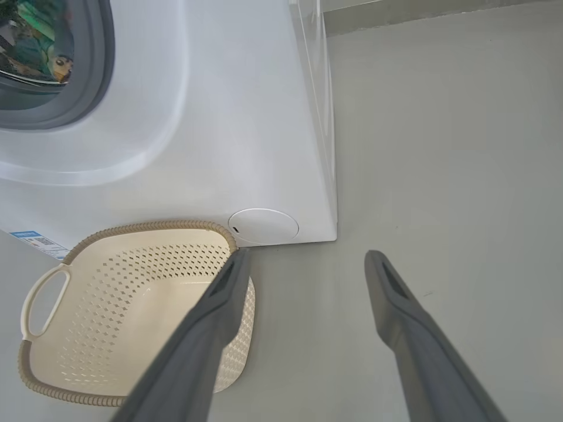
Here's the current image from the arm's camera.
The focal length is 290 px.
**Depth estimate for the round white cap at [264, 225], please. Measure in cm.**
around 42.7 cm

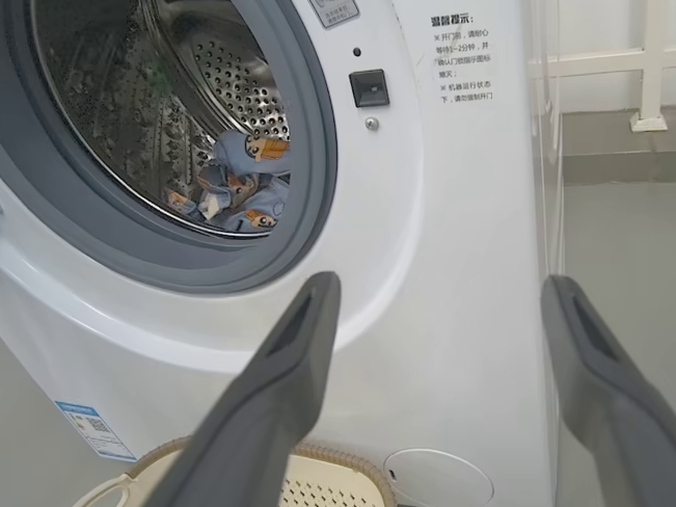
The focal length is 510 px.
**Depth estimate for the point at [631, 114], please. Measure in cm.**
around 100.6 cm

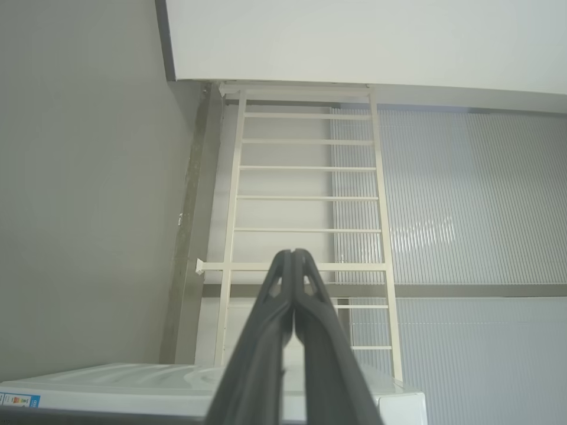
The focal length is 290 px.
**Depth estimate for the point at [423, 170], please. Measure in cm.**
around 139.4 cm

